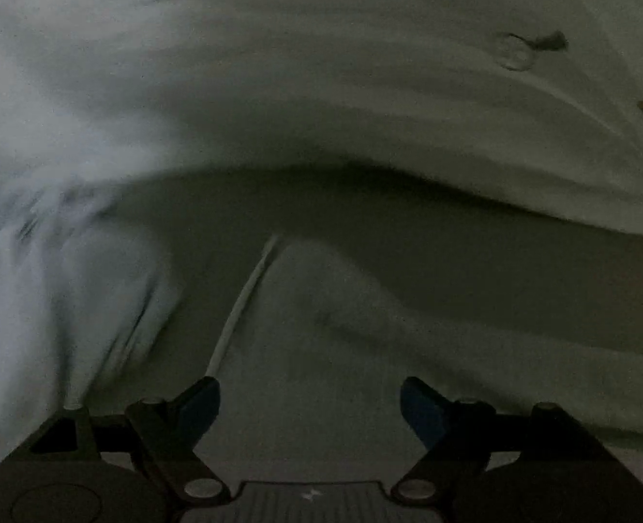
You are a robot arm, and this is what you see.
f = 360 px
### Need depth of pixel column 323, row 19 from the camera.
[1] 11.7 inches [2] 21.7 inches [3] 6.3 inches
3

### Between pixel column 75, row 239 and pixel column 155, row 154, which is nearer the lens?
[1] pixel column 155, row 154 [2] pixel column 75, row 239
2

### please estimate depth for pixel column 514, row 284
[1] 15.3 inches [2] 2.0 inches [3] 7.8 inches [4] 3.9 inches
3

